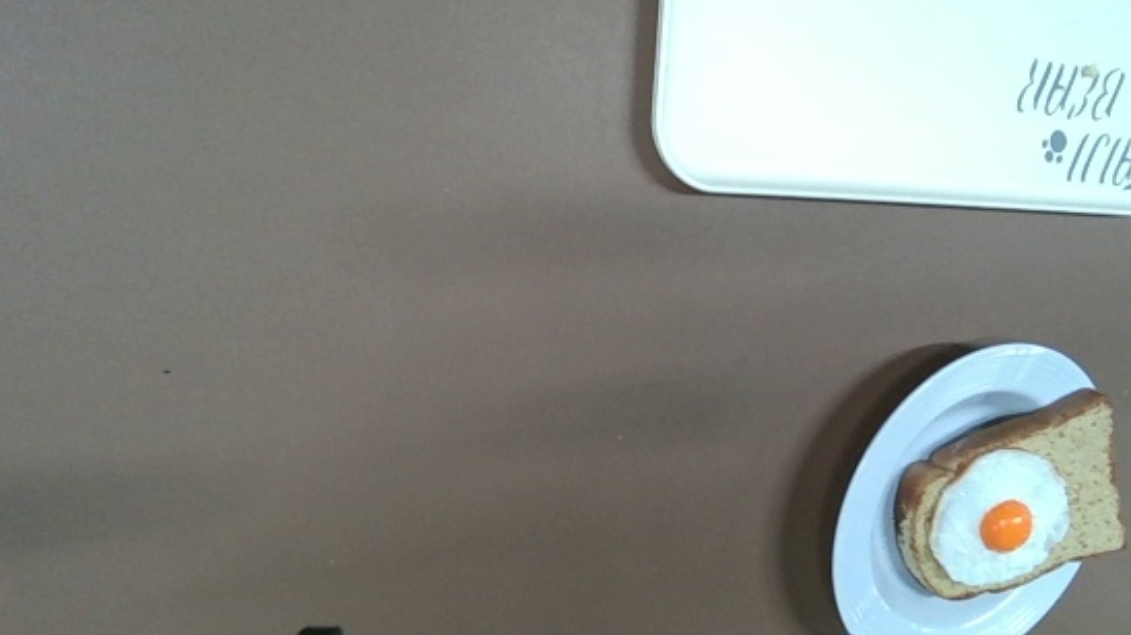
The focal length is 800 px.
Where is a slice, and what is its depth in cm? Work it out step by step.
Position in the image: (1068, 433)
Endpoints: (897, 543), (1113, 464)
Size in pixels = sqrt((1113 - 897)**2 + (543 - 464)**2) = 230 px
Actual size ~ 14.4 cm
Distance = focal length * actual size / size in pixels = 800 * 14.4 / 230 = 50.1 cm
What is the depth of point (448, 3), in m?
0.333
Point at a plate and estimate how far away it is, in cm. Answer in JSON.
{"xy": [917, 633], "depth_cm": 50.1}
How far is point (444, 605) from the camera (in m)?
0.404
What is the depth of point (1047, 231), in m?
0.497
